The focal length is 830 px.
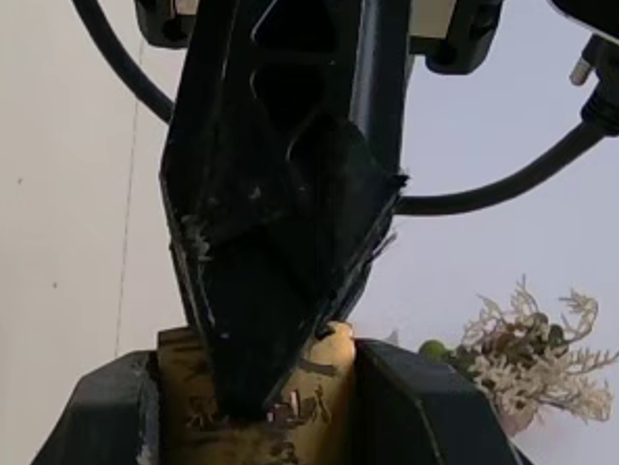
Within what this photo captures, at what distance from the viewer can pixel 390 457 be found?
8.4 cm

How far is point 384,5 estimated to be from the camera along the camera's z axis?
10.4cm

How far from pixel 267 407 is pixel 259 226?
0.020 metres

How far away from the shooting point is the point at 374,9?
102 millimetres

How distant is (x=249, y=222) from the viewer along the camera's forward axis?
0.091m

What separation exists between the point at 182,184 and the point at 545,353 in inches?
28.20

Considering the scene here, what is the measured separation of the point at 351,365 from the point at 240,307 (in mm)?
15

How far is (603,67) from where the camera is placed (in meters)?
0.183

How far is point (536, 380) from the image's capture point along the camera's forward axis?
753mm

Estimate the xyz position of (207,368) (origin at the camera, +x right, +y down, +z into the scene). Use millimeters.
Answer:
(-11, 15, 88)

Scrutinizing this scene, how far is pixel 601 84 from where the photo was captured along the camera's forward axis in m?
0.186

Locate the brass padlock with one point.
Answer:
(257, 436)

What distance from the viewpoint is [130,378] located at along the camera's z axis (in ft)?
0.289

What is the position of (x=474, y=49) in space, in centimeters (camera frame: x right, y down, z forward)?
(2.7, -3.0, 14.6)
